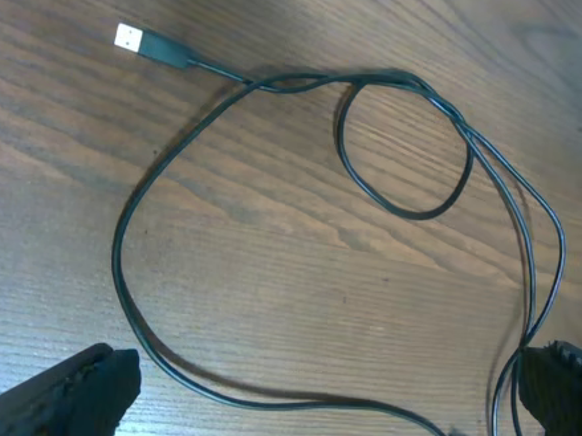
how far the spot at [287, 273] from the spot at [252, 190]
Measure in millimetres. Answer: 59
how far the spot at [89, 145] from the spot at [403, 29]
Measure in millimetres. Answer: 248
how far the spot at [169, 53] from the spot at [180, 11]
Measure in millimetres. Answer: 30
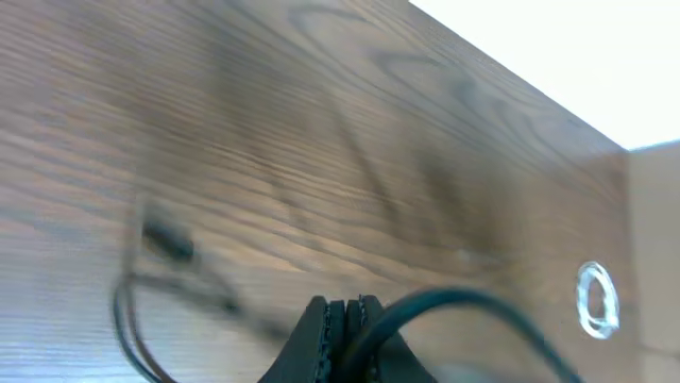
how far the spot at [104, 288] from the spot at [248, 260]
Measure in millimetres. Answer: 99
how far the spot at [372, 316] from the spot at [380, 143]
Measure in millimetres. Answer: 311
how far the spot at [656, 349] from the spot at [428, 196]
Measure in millimetres. Answer: 632
